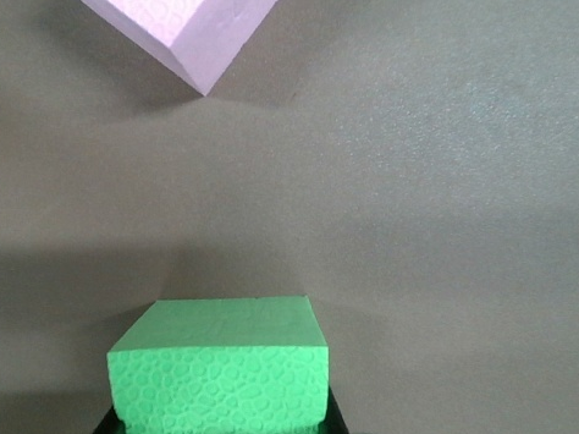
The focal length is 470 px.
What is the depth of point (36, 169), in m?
0.185
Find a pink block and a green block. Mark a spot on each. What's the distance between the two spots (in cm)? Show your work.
Pink block: pixel (188, 0), depth ≈ 11.8 cm
Green block: pixel (221, 380), depth ≈ 12.5 cm
Offset across the image ≈ 9.8 cm
Depth offset = 12.5 − 11.8 = 0.7 cm
Total distance = √(offset across the image² + depth offset²) = √(9.8² + 0.7²) = 9.8 cm
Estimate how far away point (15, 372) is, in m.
0.192
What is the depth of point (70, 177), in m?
0.185
